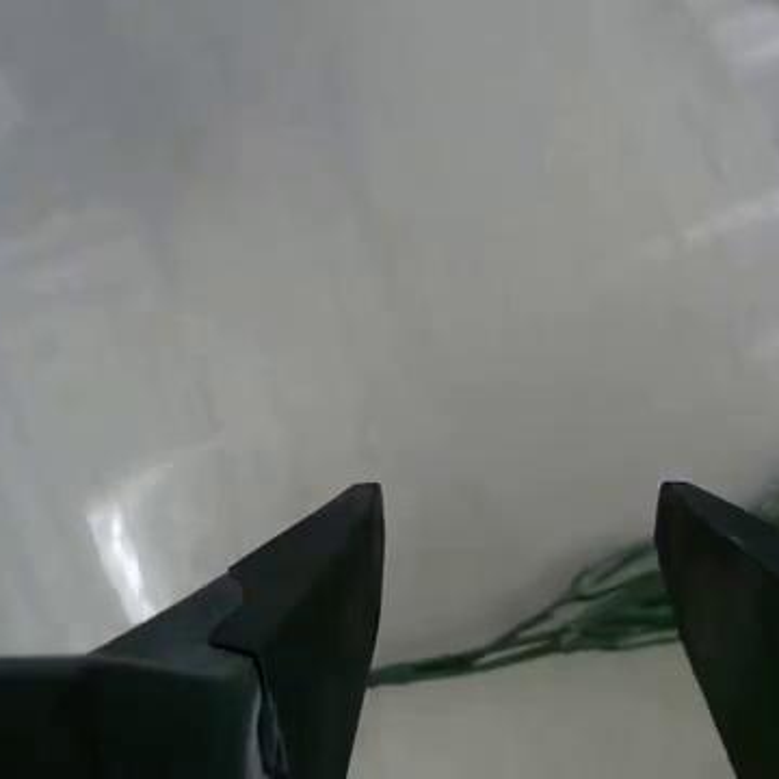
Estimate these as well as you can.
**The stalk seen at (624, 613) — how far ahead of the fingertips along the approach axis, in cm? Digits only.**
11.3

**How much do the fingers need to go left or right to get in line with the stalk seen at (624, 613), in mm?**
49 to the right

